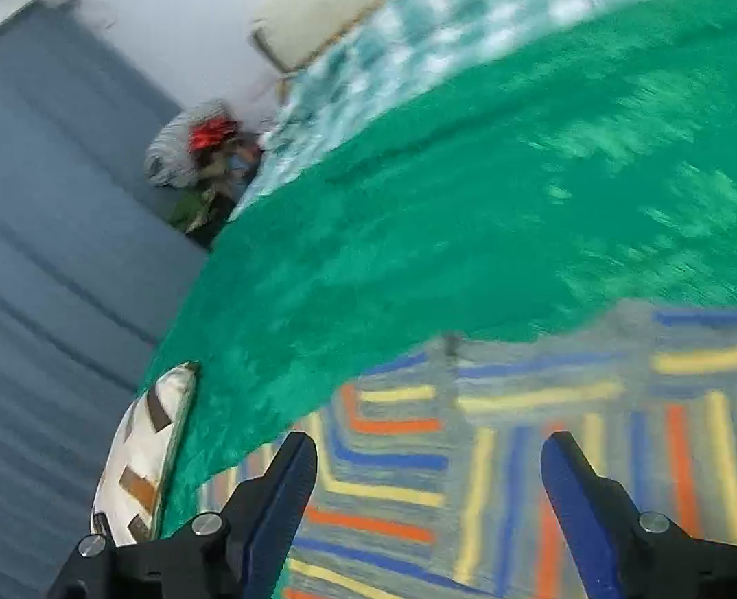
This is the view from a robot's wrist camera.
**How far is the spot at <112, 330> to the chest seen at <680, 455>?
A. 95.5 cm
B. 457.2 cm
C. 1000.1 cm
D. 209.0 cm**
D.

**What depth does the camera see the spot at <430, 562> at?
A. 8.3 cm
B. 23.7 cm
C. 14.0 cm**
B.

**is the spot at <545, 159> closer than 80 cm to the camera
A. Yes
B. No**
A.

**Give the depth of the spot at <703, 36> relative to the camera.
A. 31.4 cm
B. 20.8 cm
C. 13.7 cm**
A.

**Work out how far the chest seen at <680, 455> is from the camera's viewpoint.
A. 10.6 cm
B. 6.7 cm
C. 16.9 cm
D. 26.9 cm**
C.

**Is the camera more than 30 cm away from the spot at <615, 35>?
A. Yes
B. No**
A.

